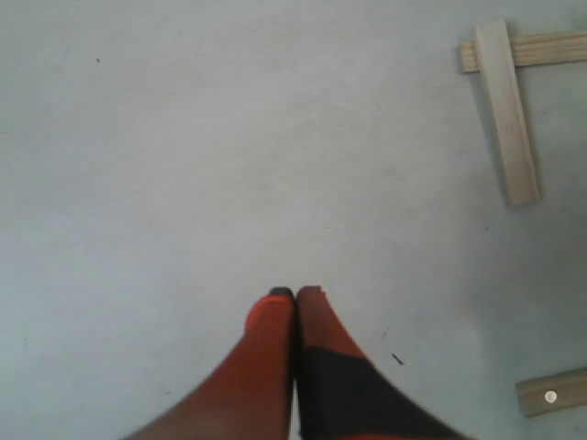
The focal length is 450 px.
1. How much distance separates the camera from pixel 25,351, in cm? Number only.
25.6
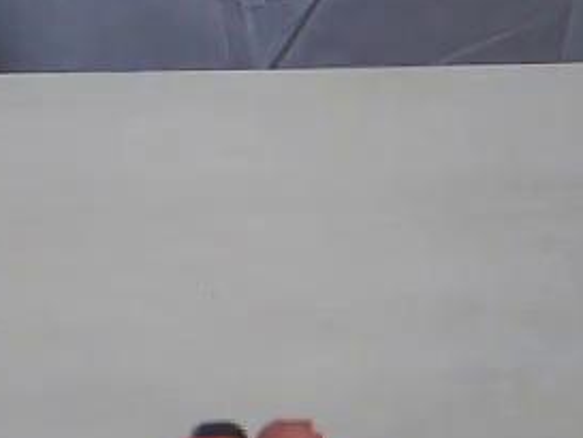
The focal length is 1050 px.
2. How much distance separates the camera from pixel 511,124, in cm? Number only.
63.8
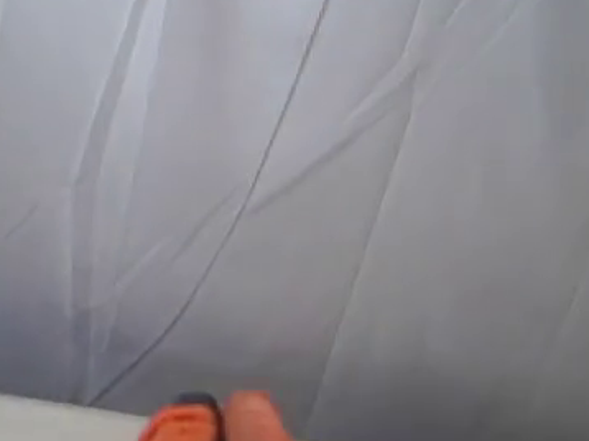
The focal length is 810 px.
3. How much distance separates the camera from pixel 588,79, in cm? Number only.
83.6
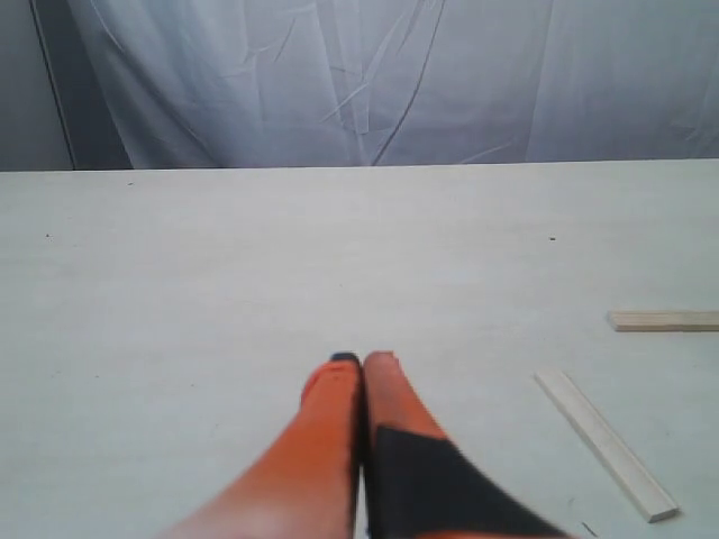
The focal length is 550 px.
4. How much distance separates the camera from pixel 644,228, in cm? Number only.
56.8
